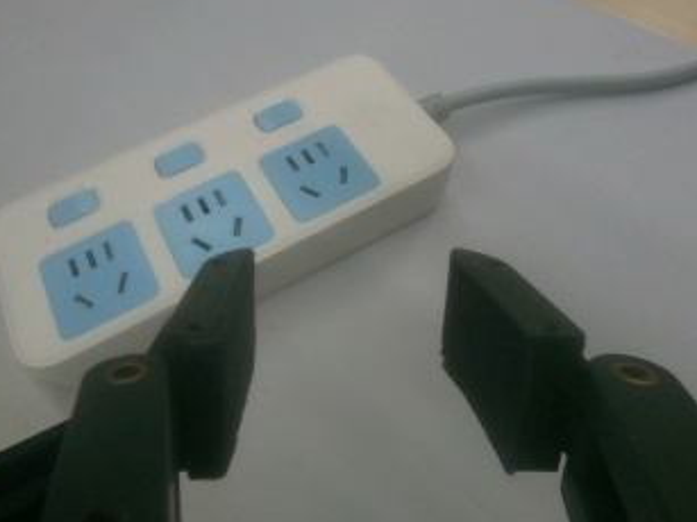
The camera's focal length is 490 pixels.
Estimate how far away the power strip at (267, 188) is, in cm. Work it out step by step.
Actual size ≈ 16.3 cm
Edges: (5, 310), (425, 115)
Size in the image = √((425 − 5)² + (310 − 115)²) = 463 px
Depth = focal length × actual size / size in the image = 490 × 16.3 / 463 = 17.3 cm
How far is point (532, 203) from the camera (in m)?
0.201
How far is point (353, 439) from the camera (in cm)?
16.3
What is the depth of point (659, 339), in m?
0.172
